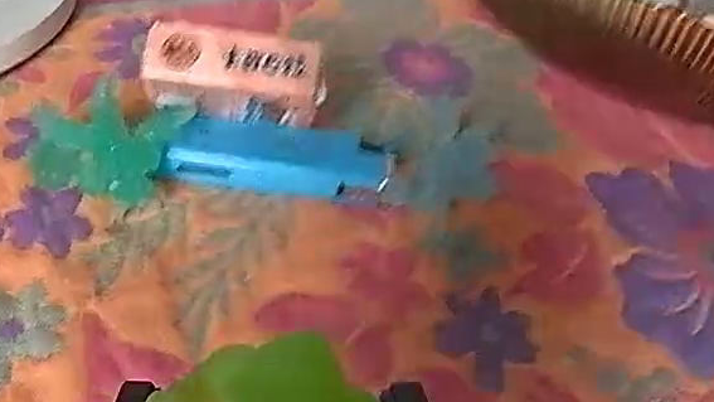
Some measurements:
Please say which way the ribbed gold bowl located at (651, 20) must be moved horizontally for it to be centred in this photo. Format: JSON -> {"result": "left"}
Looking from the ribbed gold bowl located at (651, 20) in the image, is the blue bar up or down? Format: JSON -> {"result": "down"}
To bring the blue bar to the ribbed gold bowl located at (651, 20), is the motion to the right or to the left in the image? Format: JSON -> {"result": "right"}
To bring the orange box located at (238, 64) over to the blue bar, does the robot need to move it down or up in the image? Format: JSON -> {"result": "down"}
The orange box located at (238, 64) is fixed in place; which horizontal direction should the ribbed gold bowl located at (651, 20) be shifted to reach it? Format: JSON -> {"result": "left"}
